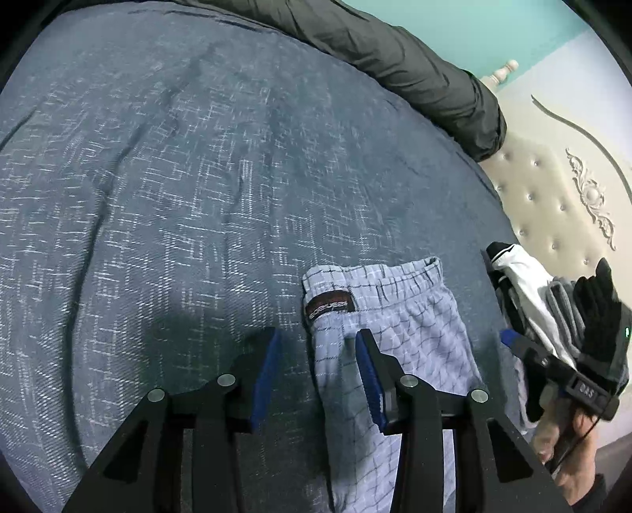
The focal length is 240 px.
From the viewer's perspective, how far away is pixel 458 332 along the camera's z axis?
0.189m

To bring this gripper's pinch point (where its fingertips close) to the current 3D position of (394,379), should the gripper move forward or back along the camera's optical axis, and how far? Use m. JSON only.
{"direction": "back", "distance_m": 0.053}

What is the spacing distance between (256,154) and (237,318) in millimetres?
127

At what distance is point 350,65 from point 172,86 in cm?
55.2

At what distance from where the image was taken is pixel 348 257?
0.601 ft

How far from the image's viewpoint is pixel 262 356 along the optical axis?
0.289 ft

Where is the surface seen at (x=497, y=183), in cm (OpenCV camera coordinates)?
(69.6, -31.3, 69.4)

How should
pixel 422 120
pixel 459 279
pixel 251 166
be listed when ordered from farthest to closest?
pixel 422 120, pixel 459 279, pixel 251 166

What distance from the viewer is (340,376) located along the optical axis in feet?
0.396

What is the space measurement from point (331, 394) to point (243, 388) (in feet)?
0.207

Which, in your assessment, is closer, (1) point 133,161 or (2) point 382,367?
(2) point 382,367

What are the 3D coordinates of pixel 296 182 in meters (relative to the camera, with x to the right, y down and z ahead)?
(-0.016, -0.066, 0.184)

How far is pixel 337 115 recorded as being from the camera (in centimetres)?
29.6

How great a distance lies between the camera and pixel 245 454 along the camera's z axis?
88 mm

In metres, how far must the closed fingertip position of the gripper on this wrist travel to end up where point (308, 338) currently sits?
0.011

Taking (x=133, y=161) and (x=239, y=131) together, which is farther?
(x=239, y=131)

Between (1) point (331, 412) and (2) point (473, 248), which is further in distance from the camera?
(2) point (473, 248)

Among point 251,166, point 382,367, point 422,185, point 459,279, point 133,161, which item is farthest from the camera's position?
point 422,185

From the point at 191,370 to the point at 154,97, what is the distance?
0.711ft

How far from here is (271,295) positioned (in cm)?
13.4

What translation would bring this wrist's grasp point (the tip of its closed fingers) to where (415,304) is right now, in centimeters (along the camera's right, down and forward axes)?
(7.6, -0.4, 4.1)

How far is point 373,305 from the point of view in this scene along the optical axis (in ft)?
0.498

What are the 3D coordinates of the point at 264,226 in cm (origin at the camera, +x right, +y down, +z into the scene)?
(-3.3, -2.4, 14.9)

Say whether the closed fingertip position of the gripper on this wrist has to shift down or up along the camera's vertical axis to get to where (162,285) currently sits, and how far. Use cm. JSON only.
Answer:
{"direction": "up", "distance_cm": 2.5}

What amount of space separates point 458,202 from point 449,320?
1.204ft

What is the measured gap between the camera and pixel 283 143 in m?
0.197

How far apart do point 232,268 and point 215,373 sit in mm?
57
